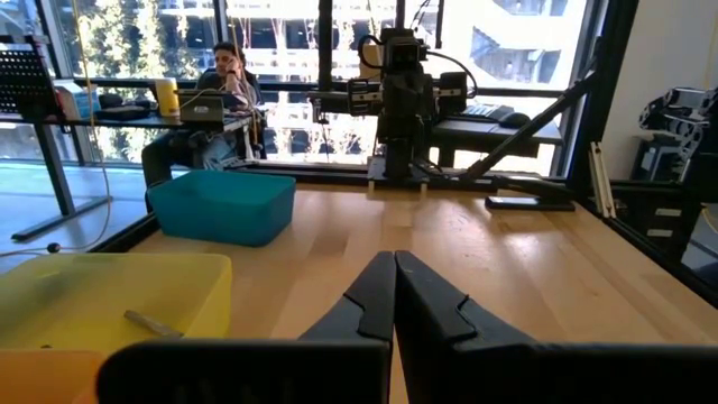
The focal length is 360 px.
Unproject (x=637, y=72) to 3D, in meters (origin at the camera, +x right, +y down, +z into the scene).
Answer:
(1.959, -0.951, 2.555)

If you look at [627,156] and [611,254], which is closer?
[611,254]

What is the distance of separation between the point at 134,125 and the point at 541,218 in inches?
81.85

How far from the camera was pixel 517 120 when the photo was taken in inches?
42.67

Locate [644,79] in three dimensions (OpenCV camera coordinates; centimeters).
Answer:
(201.2, -90.6, 256.2)

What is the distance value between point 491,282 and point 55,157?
3.097 m

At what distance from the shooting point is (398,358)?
0.313 meters

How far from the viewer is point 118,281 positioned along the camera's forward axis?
1.143 ft

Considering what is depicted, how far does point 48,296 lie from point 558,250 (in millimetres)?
600

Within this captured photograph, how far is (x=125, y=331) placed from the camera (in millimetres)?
339

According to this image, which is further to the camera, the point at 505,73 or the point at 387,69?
the point at 505,73

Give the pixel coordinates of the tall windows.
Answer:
(281, 45)

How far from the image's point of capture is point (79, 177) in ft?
10.822

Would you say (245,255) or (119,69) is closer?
(245,255)

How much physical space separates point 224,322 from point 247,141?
2203mm

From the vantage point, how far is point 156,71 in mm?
2968

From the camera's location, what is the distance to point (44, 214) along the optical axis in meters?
2.618

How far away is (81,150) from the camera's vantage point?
339.6 centimetres
